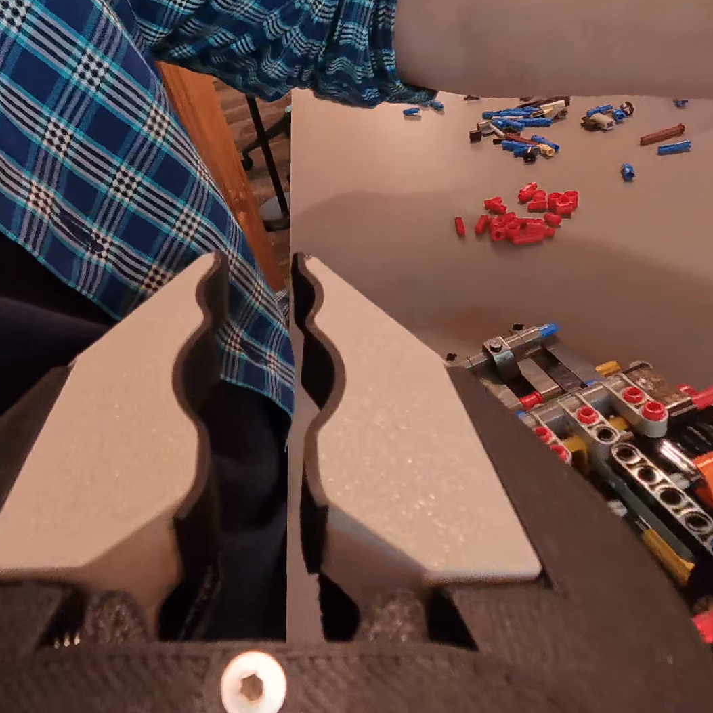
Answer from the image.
The camera's distance to the point at <435, 543> comes out to 7.1 centimetres.
The real-world distance between the point at <644, 554> and the point at <214, 428> is approximately 17.2 centimetres.
The point at <644, 554> is at a depth of 7.5 centimetres.
The 3D distance between the point at <435, 543> and the point at <291, 356> comes to 20.2 centimetres.
The camera's distance to the point at <707, 184> comes out to 32.8 centimetres.
Depth-wise, of the point at <214, 428> and the point at <291, 356>, the nearer is the point at <214, 428>.
